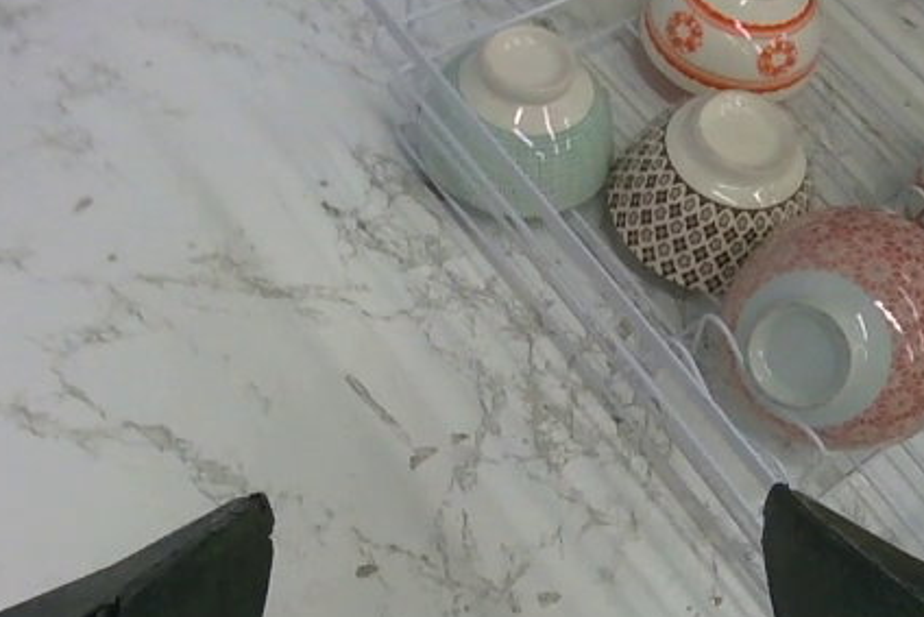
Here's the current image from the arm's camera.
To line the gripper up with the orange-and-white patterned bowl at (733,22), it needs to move 5 inches right.
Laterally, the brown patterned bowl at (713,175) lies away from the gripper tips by 4 inches right.
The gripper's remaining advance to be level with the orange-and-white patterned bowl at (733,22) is 16 inches.
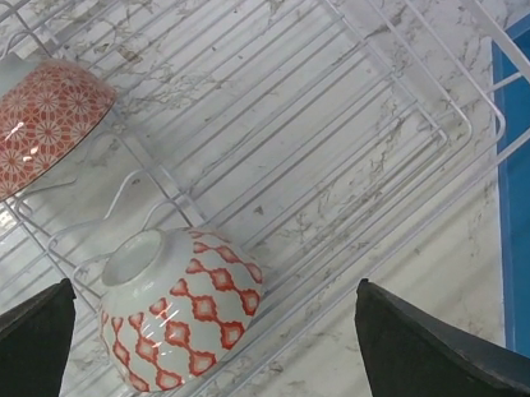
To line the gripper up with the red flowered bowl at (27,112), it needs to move 4 inches left.
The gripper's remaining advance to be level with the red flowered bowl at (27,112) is 6 inches.
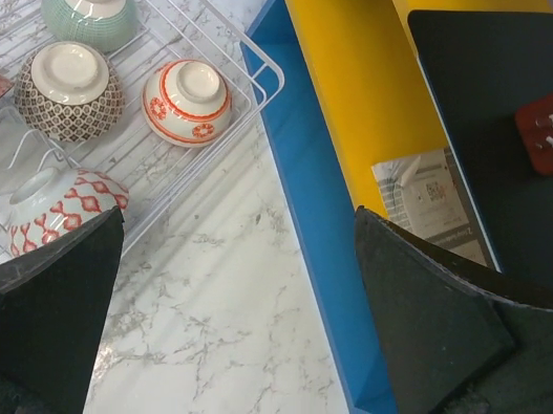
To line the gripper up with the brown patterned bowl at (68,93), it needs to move 7 inches left.
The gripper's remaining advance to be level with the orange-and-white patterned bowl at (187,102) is 10 inches.
